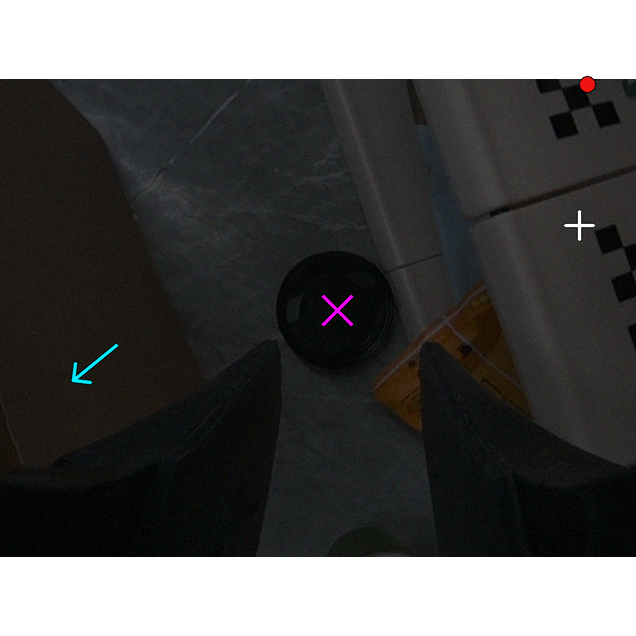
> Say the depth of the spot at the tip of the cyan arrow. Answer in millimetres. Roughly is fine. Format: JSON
{"answer_mm": 207}
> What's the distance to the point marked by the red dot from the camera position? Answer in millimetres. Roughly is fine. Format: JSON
{"answer_mm": 269}
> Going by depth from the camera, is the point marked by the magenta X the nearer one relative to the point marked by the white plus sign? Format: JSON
{"answer": false}
